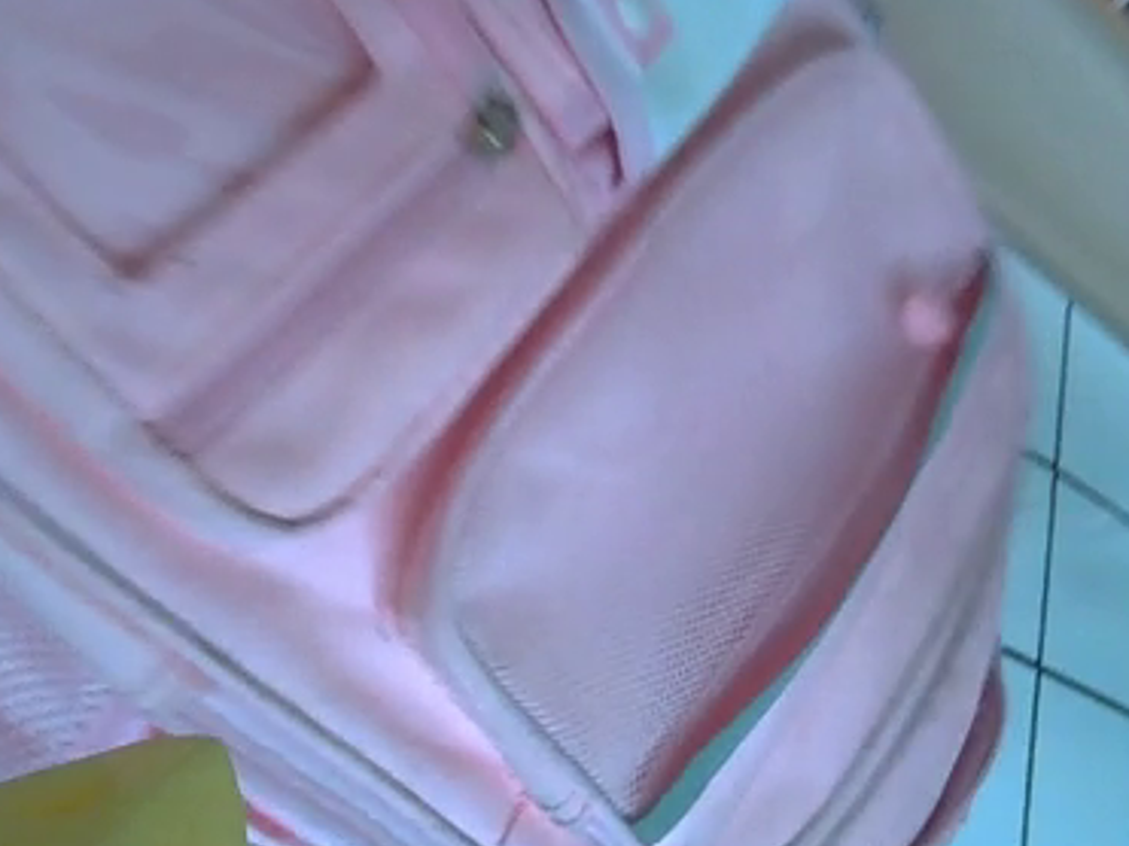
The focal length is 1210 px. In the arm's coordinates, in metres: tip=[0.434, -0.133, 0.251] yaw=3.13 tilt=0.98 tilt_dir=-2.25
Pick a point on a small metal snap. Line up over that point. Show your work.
Small metal snap: at (491, 123)
Spot straight below the gripper: (36, 724)
Offset right in the image ~ 0.066 m
Offset up in the image ~ 0.126 m
Image right, in the arm's axes = (cos(yaw), sin(yaw)) = (cos(3.13), sin(3.13)) = (-1.000, 0.012)
Image up, in the arm's axes = (-sin(yaw), cos(yaw)) = (-0.012, -1.000)
Move = offset right * image right + offset up * image up = 0.066 * (-1.000, 0.012) + 0.126 * (-0.012, -1.000) = (-0.068, -0.125) m
Goal = tip + move = (0.434, -0.133) + (-0.068, -0.125) = (0.366, -0.258) m
Length of the move = sqrt((-0.068)**2 + (-0.125)**2) = 0.142 m
Already lined up (within 0.02 m)? 0.142 >= 0.02, so no
